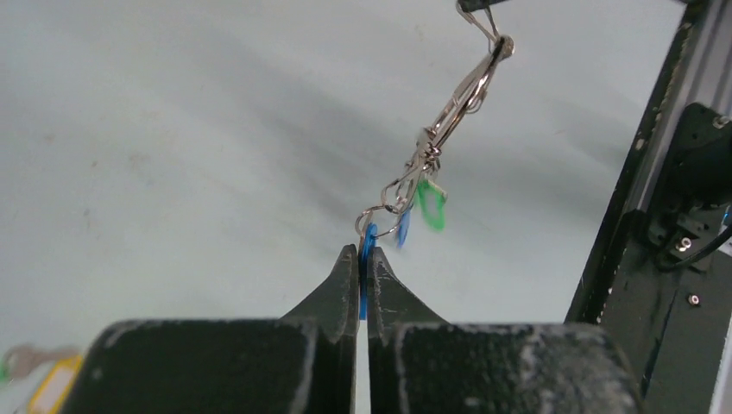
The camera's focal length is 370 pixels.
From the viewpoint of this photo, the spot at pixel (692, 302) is 364 millimetres away.
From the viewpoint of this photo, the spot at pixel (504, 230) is 372 millimetres away.
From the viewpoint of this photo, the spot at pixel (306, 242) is 344 millimetres away.
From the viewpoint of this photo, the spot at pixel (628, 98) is 442 millimetres away.
